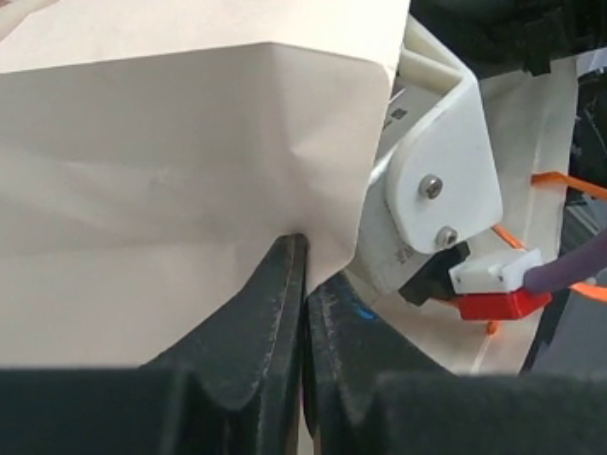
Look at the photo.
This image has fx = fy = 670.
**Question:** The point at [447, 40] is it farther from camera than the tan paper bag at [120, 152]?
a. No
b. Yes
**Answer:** b

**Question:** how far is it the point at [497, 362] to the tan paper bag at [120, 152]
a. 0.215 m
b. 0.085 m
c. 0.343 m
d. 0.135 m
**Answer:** d

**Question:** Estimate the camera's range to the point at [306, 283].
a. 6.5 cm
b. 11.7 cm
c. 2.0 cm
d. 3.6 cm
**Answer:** b

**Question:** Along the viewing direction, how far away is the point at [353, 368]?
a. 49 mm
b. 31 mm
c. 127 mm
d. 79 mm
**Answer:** d

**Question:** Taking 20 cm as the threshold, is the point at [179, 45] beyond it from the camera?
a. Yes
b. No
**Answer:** b

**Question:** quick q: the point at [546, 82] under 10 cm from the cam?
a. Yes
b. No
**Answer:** b

